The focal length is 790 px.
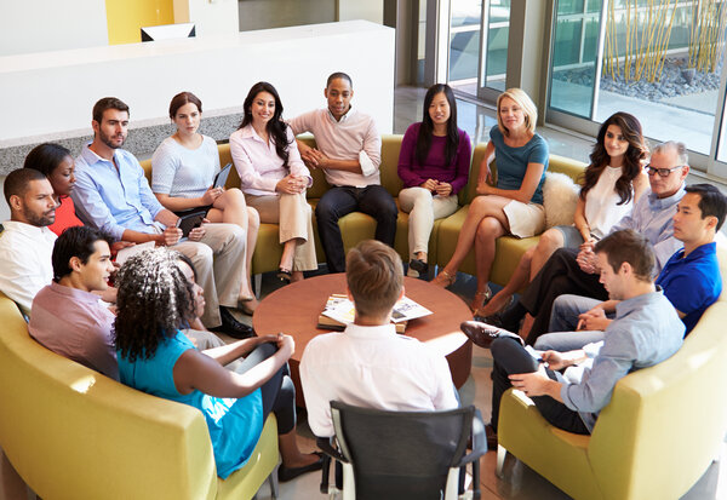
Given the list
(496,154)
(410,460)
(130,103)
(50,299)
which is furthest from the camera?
(130,103)

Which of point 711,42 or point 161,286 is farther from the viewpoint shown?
point 711,42

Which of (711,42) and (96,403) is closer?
(96,403)

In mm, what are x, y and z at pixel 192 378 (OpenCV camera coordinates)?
(-533, 399, 2441)

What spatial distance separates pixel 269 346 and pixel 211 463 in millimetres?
526

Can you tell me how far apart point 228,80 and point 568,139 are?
3.48 meters

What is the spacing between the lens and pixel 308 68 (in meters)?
6.77

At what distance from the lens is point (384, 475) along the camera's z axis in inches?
91.1

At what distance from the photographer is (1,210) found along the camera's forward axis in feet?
16.5

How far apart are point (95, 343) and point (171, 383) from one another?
0.40m

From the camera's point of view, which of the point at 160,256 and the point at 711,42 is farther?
the point at 711,42

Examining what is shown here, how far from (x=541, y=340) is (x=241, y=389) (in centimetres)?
138

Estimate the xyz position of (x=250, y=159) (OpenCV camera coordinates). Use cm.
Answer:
(-68, -55, 475)

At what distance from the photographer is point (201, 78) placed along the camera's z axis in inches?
244

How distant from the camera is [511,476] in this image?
10.4 ft

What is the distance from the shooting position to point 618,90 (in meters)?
7.68

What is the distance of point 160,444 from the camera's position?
235cm

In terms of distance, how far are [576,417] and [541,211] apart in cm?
191

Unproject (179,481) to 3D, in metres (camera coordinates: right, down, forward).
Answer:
(-0.56, 0.70, 2.38)

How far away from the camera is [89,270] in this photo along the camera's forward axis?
9.00 ft

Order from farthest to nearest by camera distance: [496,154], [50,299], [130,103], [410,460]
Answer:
[130,103], [496,154], [50,299], [410,460]

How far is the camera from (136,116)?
5.91 m

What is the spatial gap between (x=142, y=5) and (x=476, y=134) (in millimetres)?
4174
